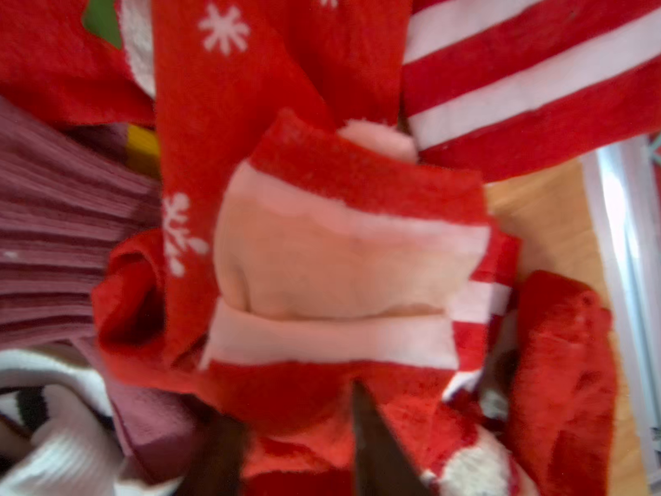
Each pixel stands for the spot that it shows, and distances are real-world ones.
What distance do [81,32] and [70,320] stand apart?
0.09 meters

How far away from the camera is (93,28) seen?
0.268 feet

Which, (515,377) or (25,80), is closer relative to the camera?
(25,80)

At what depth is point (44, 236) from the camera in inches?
3.06

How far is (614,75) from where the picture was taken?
0.327ft

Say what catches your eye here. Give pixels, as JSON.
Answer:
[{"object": "red sock", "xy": [342, 241]}]

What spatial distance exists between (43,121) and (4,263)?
0.140 feet

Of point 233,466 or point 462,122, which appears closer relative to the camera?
point 233,466

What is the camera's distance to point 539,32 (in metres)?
0.10

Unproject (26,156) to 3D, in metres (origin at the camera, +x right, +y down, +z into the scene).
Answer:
(-0.091, -0.026, 0.073)

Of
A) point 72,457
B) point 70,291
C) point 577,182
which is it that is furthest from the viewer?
point 577,182

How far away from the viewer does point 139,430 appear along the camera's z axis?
0.11 metres

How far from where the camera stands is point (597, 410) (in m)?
0.14

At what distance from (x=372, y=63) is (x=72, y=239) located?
0.12 meters

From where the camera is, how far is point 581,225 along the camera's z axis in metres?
0.15

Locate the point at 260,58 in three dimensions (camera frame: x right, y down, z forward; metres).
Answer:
(-0.018, -0.044, 0.067)

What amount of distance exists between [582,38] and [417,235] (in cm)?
8.4

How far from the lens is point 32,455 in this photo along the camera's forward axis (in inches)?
3.88
